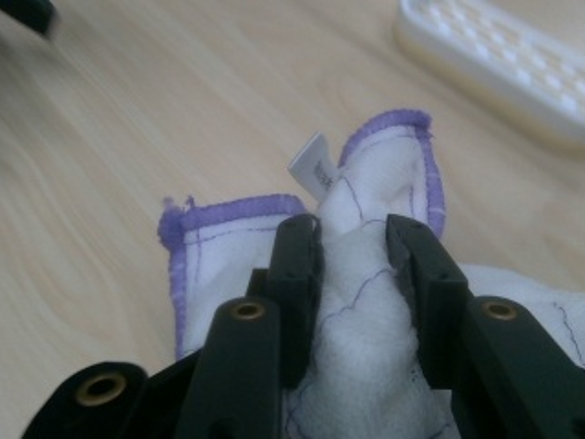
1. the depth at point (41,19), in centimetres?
26.3
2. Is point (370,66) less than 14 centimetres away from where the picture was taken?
No.
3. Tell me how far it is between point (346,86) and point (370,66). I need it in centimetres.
2.6
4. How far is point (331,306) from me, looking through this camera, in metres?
0.090
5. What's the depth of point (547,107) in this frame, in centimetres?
21.6
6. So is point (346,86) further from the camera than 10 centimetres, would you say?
Yes.
